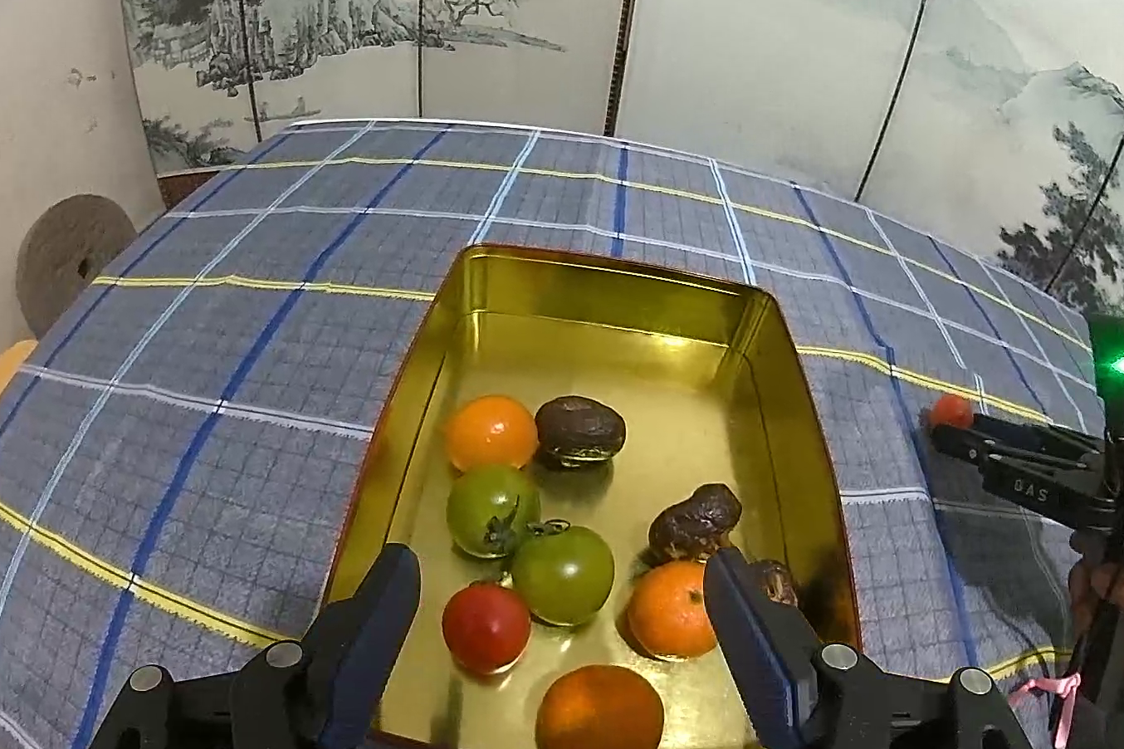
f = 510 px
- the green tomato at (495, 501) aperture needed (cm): 3.5
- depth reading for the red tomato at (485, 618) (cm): 15.8
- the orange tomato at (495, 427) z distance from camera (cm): 20.7
